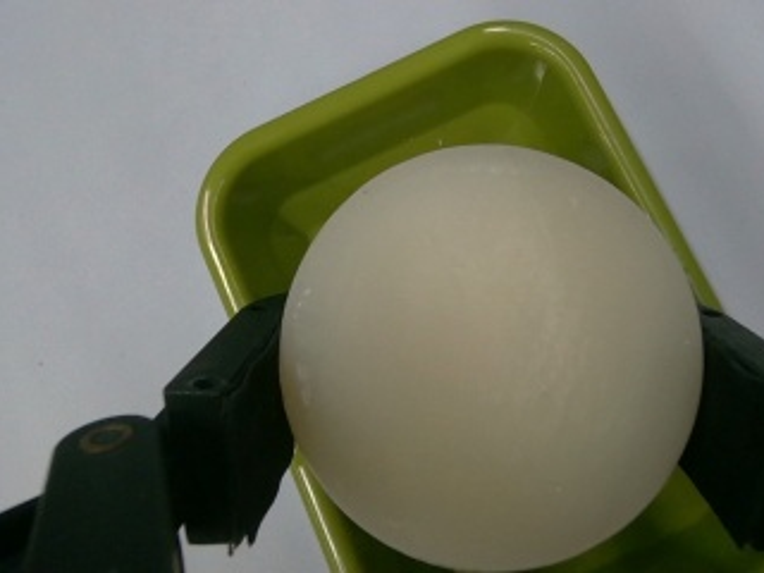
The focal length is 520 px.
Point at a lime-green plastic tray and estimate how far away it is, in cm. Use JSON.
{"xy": [497, 87], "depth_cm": 12.3}
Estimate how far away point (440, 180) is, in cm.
7.4
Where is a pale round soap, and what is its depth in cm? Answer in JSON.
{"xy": [493, 347], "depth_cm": 6.7}
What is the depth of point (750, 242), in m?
0.14
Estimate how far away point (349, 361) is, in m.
0.07
